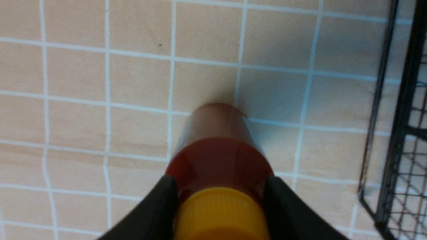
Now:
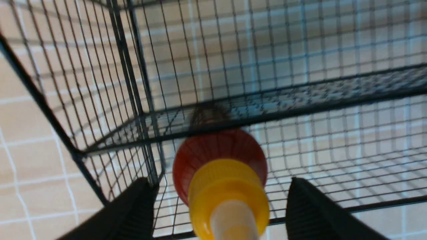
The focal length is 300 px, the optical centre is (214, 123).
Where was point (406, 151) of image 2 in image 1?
out of view
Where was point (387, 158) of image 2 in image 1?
out of view
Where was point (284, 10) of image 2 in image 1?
out of view
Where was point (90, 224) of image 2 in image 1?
on the gripper
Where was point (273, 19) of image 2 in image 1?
out of view
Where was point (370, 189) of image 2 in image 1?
out of view
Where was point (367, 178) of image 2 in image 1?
out of view
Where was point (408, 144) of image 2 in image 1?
out of view
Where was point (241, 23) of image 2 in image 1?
out of view
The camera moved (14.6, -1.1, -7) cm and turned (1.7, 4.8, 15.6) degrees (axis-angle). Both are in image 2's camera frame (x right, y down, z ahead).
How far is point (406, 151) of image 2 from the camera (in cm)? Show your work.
In image 1: out of view, so can't triangulate
Depth by eye ≈ 30.6 cm
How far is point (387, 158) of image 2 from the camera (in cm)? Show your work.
In image 1: out of view, so can't triangulate
Depth by eye ≈ 30.6 cm
